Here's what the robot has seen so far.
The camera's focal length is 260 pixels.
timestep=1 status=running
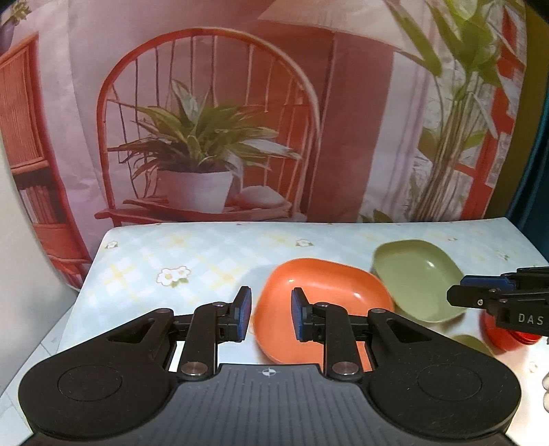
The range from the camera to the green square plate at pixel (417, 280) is 324 mm.
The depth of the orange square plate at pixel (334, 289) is 305 mm.
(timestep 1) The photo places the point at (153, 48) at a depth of 299 mm.
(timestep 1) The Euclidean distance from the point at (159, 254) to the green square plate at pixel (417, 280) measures 380 mm.
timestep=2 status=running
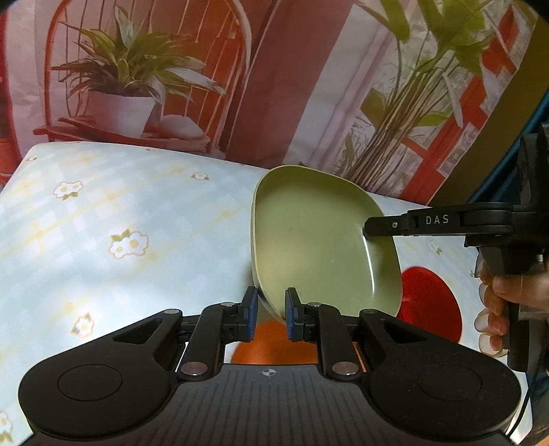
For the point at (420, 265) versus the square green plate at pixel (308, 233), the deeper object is the point at (420, 265).
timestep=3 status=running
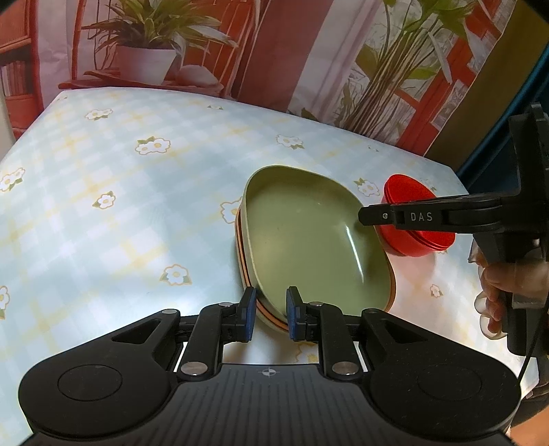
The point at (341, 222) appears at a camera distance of 241 mm.
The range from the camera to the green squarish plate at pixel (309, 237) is 220 mm.
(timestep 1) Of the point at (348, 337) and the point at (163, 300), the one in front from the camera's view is the point at (348, 337).
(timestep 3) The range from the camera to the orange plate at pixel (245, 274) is 165 mm.
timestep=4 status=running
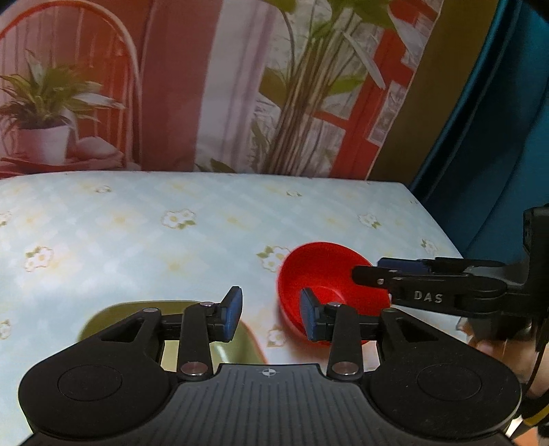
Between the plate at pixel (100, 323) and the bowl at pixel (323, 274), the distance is 231 mm.
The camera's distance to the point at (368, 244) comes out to 381 mm.
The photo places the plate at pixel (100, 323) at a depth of 159 mm.
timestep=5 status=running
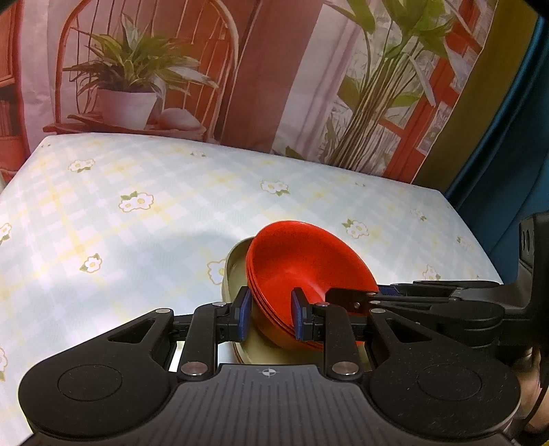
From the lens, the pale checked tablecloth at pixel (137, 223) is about 270 mm away.
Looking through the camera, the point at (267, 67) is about 415 mm away.
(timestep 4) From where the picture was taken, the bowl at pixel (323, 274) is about 285 mm away.
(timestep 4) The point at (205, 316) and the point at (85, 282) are 223 mm apart.
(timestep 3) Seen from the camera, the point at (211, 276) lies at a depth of 216 mm.
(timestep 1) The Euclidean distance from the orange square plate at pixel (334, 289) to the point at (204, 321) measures 245 mm.
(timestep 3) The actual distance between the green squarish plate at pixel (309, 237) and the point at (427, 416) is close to 187 mm.
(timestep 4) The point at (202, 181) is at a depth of 401 mm.
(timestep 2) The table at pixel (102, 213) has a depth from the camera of 264 mm.
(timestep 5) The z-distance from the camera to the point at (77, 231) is 234 mm.
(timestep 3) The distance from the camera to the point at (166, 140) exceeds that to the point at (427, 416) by 268 mm.
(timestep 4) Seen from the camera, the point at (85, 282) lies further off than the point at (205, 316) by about 133 mm.
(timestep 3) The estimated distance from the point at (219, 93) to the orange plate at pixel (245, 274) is 472 mm.
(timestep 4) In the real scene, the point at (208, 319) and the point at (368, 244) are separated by 338 mm, point to point.
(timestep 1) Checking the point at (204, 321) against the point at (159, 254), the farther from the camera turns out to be the point at (159, 254).
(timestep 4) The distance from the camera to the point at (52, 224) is 259 mm.
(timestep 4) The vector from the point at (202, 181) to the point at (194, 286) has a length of 198 mm.
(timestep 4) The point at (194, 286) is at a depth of 264 mm.
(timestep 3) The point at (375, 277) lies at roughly 211 mm from the camera.
